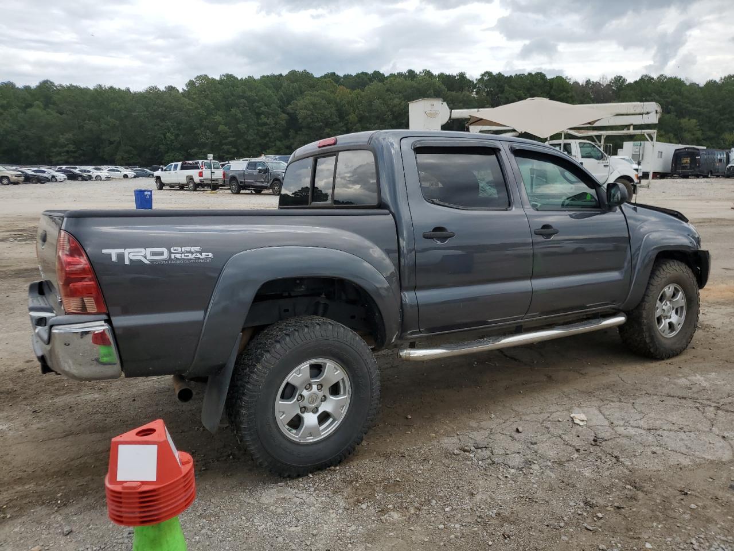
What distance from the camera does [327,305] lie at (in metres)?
3.64

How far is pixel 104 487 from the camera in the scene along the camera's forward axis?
3.10 m

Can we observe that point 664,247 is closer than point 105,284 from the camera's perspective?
No

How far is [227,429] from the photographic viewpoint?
3795 millimetres

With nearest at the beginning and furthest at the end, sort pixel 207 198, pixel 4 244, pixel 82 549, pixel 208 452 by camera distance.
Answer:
pixel 82 549, pixel 208 452, pixel 4 244, pixel 207 198

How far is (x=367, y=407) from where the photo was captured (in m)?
3.31

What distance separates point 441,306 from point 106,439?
2.33 meters

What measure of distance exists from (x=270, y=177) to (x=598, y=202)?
25185mm

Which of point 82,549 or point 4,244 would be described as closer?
point 82,549

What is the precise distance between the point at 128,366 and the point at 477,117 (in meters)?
13.1

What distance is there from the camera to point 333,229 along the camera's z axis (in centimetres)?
329

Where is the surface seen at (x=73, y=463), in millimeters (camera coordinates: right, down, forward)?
(-1737, 1112, 3346)

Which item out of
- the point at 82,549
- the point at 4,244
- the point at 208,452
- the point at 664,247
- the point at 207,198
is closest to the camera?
the point at 82,549

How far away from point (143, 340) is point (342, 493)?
1.30m

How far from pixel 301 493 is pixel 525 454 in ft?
4.38

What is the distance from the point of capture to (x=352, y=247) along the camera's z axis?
331 cm

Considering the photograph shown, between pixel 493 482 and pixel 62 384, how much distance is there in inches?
139

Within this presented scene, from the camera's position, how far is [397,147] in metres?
3.70

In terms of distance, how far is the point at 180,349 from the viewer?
284cm

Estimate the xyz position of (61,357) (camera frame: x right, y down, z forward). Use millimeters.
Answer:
(-1431, 383, 2648)

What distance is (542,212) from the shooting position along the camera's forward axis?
13.7ft

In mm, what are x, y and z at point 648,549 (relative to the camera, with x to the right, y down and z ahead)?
(1244, 1211, 2498)

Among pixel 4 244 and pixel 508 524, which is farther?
pixel 4 244
